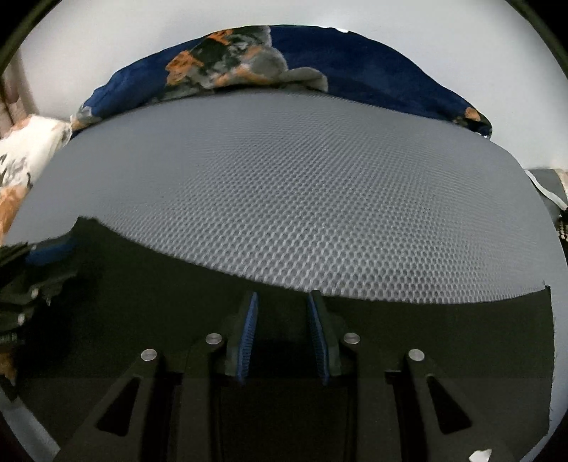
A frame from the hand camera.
<question>The spot at column 426, row 184 is how far from the camera?
A. 5.7 centimetres
B. 10.0 centimetres
C. 30.8 centimetres
D. 17.6 centimetres</question>
<answer>D. 17.6 centimetres</answer>
<question>The spot at column 274, row 324 is how far from the camera?
A. 39.6 centimetres
B. 21.1 centimetres
C. 11.3 centimetres
D. 6.0 centimetres</question>
<answer>C. 11.3 centimetres</answer>
<question>The spot at column 244, row 148 is how far from the camera?
A. 20.4 centimetres
B. 11.5 centimetres</question>
<answer>A. 20.4 centimetres</answer>
<question>The spot at column 375, row 326 is how far from the camera?
A. 10.8 centimetres
B. 7.2 centimetres
C. 4.9 centimetres</question>
<answer>A. 10.8 centimetres</answer>
<question>The spot at column 176, row 245 is how far from the camera?
A. 25.8 centimetres
B. 14.3 centimetres</question>
<answer>B. 14.3 centimetres</answer>
<question>The spot at column 204, row 220 is how far from the camera?
A. 2.6 centimetres
B. 4.7 centimetres
C. 15.5 centimetres
D. 8.5 centimetres</question>
<answer>C. 15.5 centimetres</answer>
